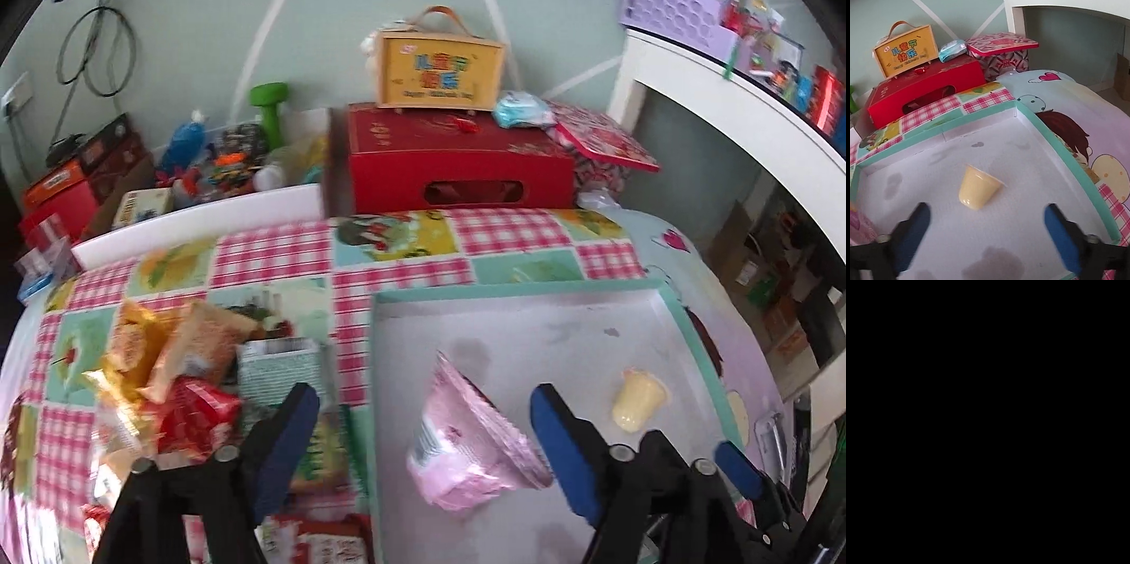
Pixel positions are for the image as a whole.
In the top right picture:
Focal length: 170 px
depth at the red gift box at (928, 91) (millimeters): 413
the yellow jelly cup at (977, 187) distance from lens (millimeters): 163
depth at the yellow carry box at (906, 51) (millimeters): 449
pixel (1109, 132) depth estimate (millimeters): 213
pixel (991, 248) depth value (millimeters): 136
